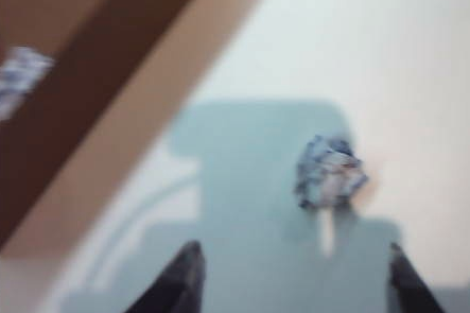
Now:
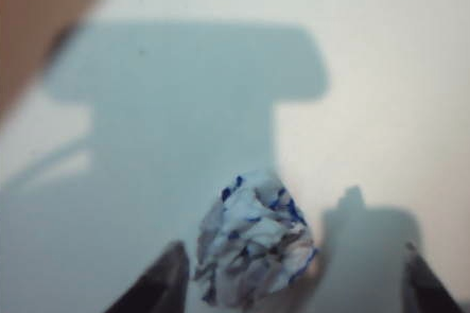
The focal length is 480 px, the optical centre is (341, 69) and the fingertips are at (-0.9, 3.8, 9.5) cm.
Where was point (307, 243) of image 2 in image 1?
[359, 171]
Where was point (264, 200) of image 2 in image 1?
[332, 146]
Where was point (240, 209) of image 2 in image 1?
[320, 147]
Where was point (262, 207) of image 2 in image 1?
[332, 148]
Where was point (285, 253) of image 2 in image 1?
[347, 175]
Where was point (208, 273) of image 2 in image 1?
[303, 186]
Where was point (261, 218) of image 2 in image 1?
[333, 152]
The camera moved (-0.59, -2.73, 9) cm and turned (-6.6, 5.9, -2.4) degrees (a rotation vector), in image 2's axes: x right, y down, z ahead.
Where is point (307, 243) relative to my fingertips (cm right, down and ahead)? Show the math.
Same point in image 1: (359, 171)
Lens distortion: small
Corrected for the turn = (359, 171) rotated by (6.6, -5.9, 2.4) degrees = (307, 114)
Parallax in y = 114 - 243 = -129 px
Pixels from centre = 114 - 69 = 45 px
Depth = (focal length * move down - pixels from centre * move ahead) / parallax = (480 * (-2.73) - 45 * 9) / (-129) = (-1310.4 - 405) / (-129) = -1715.4 / (-129) = 13.3 cm
Right of the camera = (x - centre x) * depth / focal length = (307 - 341) * 13.3 / 480 = -0.9 cm
Down from the camera = (y - centre y) * depth / focal length = (243 - 69) * 13.3 / 480 = 4.8 cm
Offset = (right, down, depth) - fingertips = (-0.9, 4.8, 13.3) - (-0.9, 3.8, 9.5) = (0.0, 1.0, 3.8) cm
Between the fingers? no
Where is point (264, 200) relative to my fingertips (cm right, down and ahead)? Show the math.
Same point in image 1: (332, 146)
Lens distortion: small
Corrected for the turn = (332, 146) rotated by (6.6, -5.9, 2.4) degrees = (281, 89)
Parallax in y = 89 - 200 = -111 px
Pixels from centre = 89 - 69 = 20 px
Depth = (focal length * move down - pixels from centre * move ahead) / parallax = (480 * (-2.73) - 20 * 9) / (-111) = (-1310.4 - 180) / (-111) = -1490.4 / (-111) = 13.4 cm
Right of the camera = (x - centre x) * depth / focal length = (264 - 341) * 13.4 / 480 = -2.1 cm
Down from the camera = (y - centre y) * depth / focal length = (200 - 69) * 13.4 / 480 = 3.7 cm
Offset = (right, down, depth) - fingertips = (-2.1, 3.7, 13.4) - (-0.9, 3.8, 9.5) = (-1.2, -0.1, 3.9) cm
Between the fingers? no
